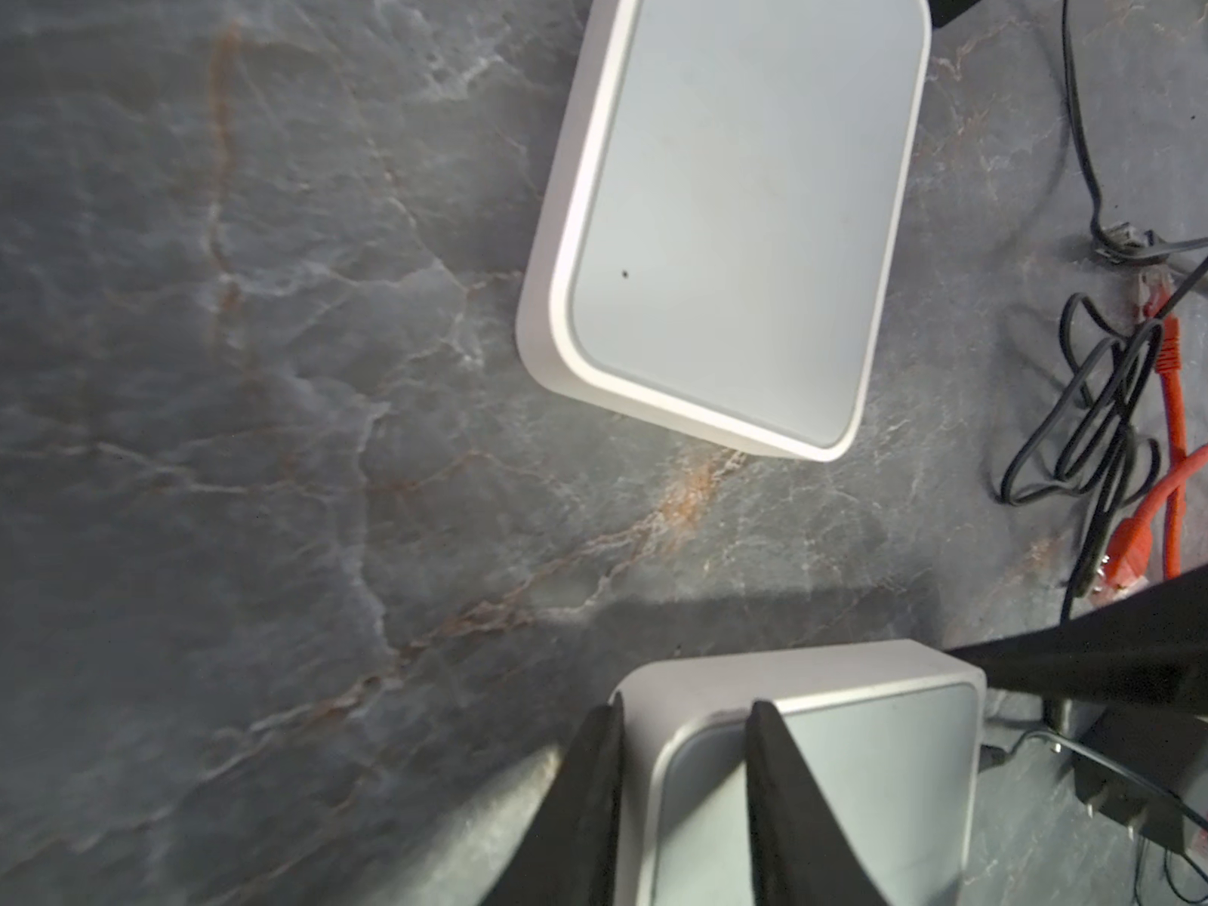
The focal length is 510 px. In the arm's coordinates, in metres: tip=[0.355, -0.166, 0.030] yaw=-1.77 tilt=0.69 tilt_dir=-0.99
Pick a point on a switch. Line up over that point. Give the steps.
Switch: pixel (845, 753)
Going straight down, the gripper lands at: (671, 740)
Gap right in the image ≈ 0.039 m
Gap up in the image ≈ -0.011 m
Image right, in the arm's axes = (cos(yaw), sin(yaw)) = (cos(-1.77), sin(-1.77)) = (-0.198, -0.980)
Image up, in the arm's axes = (-sin(yaw), cos(yaw)) = (0.980, -0.198)
Move = gap right × image right + gap up × image up = 0.039 × (-0.198, -0.980) + (-0.011) × (0.980, -0.198) = (-0.019, -0.036) m
Target = tip + move = (0.355, -0.166) + (-0.019, -0.036) = (0.336, -0.202) m
Length of the move = √((-0.019)² + (-0.036)²) = 0.041 m
Lined up already (within 0.02 m)? 0.041 ≥ 0.02, so no
